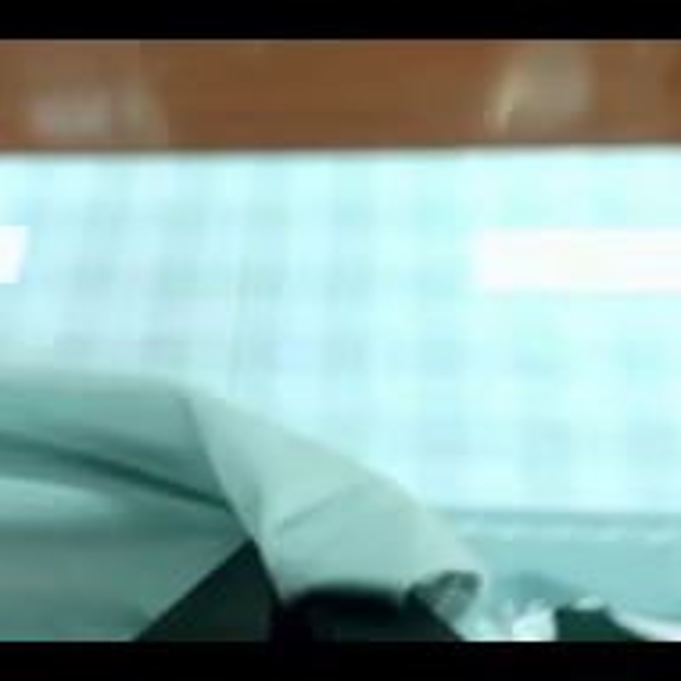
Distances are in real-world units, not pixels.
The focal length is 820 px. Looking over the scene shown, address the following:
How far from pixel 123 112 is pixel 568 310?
48.5 centimetres

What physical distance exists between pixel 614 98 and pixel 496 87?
11.3cm

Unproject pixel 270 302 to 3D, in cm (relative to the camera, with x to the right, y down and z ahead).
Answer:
(-6.3, -3.4, 74.1)

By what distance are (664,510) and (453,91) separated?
442 millimetres

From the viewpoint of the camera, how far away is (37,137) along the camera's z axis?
85.2cm

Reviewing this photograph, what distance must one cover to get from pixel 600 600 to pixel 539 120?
1.533 feet

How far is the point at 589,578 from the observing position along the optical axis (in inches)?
23.74

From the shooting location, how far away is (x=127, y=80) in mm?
844

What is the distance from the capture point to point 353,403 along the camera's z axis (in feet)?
2.24

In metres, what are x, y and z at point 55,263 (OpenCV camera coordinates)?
(-0.271, -0.074, 0.771)

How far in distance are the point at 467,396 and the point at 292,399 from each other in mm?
145

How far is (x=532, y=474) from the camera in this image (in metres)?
0.65

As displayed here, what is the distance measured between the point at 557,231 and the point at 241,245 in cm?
29.1

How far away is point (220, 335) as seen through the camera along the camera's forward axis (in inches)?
28.46

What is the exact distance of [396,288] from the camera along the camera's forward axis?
2.444 ft

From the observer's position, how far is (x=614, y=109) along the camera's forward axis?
32.70 inches

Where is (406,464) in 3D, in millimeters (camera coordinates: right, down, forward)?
(52, 98, 651)

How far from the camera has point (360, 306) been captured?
0.73 metres

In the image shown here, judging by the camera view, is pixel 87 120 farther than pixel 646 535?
Yes
